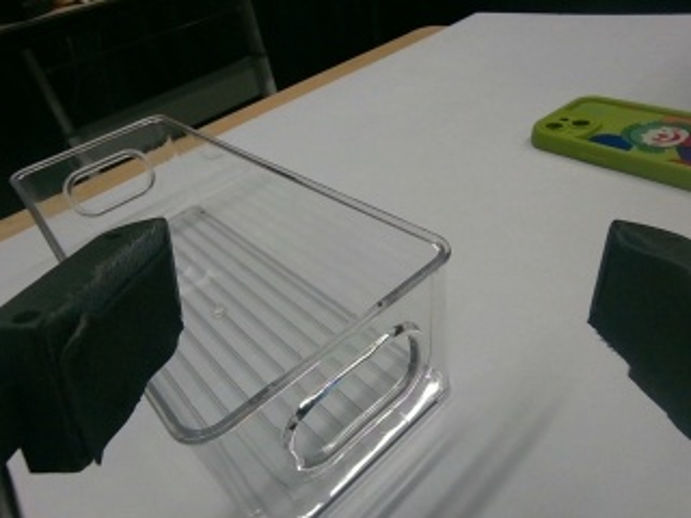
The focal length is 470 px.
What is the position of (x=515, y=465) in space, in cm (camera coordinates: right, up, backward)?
(6.1, -7.5, -16.7)

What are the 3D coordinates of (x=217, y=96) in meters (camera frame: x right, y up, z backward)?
(-0.506, 0.644, -1.855)

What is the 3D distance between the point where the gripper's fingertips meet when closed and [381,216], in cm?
6.5

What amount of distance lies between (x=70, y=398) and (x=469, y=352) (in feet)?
0.58

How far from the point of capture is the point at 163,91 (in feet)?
5.72

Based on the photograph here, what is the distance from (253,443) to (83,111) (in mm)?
1759

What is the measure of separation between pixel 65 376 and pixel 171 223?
301mm

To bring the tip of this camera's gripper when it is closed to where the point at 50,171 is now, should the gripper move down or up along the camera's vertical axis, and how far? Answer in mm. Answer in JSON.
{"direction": "up", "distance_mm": 55}

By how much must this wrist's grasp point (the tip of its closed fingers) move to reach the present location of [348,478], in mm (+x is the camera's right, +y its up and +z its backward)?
(-11, -79, -61)

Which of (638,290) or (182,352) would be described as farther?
(182,352)

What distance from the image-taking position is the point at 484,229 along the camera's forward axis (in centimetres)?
28.0

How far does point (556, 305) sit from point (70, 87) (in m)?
1.74

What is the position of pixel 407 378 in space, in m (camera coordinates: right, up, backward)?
(0.022, -0.044, -0.170)

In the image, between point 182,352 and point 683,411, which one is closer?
point 683,411

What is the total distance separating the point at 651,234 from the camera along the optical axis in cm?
8.2

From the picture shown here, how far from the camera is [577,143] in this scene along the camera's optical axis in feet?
1.05

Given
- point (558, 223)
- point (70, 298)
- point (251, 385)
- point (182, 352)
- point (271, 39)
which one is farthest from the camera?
point (271, 39)

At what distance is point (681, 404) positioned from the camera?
7.4 centimetres

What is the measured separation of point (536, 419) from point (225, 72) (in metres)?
1.92

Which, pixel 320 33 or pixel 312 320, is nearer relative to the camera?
pixel 312 320

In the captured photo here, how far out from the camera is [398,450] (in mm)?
179

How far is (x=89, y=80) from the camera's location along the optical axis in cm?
156.4

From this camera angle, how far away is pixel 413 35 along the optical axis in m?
0.73

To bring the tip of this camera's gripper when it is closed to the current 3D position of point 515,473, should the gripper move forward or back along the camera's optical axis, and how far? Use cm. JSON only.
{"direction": "forward", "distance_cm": 5.3}

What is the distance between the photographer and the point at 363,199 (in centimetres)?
32.9

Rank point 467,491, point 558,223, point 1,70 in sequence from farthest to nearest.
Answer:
point 1,70 → point 558,223 → point 467,491

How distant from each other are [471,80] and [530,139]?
15.5cm
